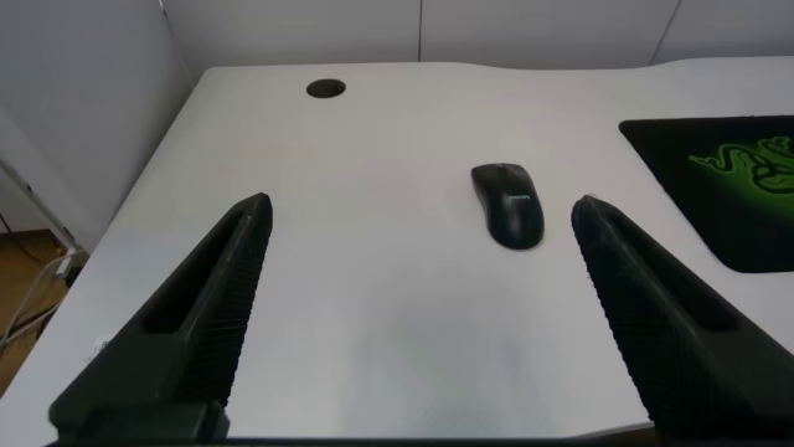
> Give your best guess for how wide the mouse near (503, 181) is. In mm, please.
51 mm
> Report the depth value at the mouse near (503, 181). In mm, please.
401 mm
